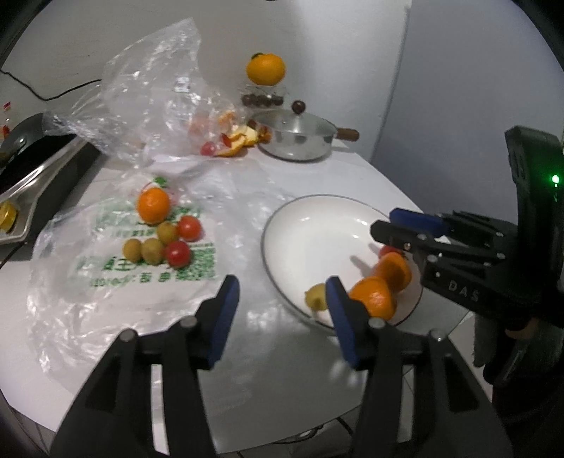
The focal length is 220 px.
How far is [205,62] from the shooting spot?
43.7 cm

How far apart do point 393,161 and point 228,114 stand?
0.469 m

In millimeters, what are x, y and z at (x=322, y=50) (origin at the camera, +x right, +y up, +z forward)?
(130, 562, 503)

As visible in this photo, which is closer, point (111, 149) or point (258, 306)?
point (258, 306)

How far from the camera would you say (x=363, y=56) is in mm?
543

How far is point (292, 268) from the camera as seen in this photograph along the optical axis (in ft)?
0.692

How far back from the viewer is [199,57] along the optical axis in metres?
0.421

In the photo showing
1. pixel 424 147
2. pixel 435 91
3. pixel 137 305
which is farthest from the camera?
pixel 424 147

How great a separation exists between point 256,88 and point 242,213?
1.305 feet

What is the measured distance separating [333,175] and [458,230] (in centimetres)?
26.7

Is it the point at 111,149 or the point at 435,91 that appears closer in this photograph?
the point at 111,149

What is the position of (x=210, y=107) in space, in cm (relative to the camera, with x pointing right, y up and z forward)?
(-12.4, 21.1, 32.4)

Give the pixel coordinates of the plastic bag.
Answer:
(105, 299)

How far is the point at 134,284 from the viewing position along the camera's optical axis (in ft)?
0.585

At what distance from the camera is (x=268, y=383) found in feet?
0.443

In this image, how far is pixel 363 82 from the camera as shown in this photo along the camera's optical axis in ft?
2.033

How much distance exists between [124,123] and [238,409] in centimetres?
40.9

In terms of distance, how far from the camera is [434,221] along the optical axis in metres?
0.156
